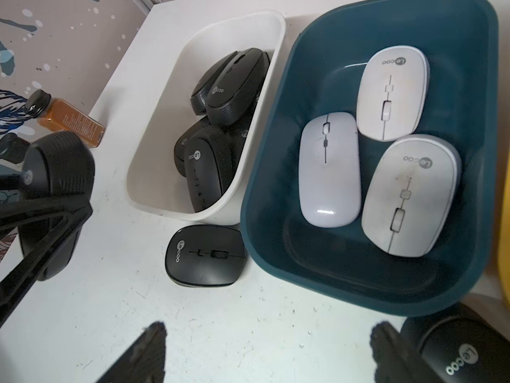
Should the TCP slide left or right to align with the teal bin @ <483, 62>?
Right

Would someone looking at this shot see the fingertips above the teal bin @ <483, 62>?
No

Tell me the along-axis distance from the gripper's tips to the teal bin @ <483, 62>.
~0.151 m

